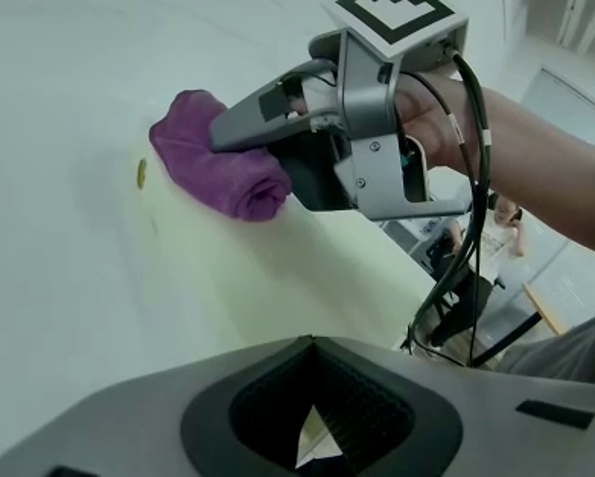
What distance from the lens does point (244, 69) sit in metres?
0.477

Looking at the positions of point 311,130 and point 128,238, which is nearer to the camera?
point 311,130

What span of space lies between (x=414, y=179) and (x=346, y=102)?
61mm

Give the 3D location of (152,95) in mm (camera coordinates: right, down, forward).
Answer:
(-311, -301, 400)

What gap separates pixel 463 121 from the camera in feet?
0.366

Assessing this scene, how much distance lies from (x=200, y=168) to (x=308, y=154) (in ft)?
0.281

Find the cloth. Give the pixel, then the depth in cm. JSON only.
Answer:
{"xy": [207, 156], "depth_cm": 17.1}

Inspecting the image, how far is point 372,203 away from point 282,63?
23.37 inches

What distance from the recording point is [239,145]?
15.8 cm

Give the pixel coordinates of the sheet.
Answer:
(280,285)

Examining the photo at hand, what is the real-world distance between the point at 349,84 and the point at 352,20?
0.140 ft

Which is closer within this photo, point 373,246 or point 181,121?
point 181,121

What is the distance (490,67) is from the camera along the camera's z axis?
4.051 feet

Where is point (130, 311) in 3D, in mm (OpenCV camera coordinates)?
(-127, 55, 151)

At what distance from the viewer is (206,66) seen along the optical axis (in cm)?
42.3

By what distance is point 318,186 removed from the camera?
0.606 ft

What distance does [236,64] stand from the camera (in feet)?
1.500

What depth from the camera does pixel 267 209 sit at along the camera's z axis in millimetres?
174

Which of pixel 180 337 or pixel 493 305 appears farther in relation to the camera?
pixel 493 305
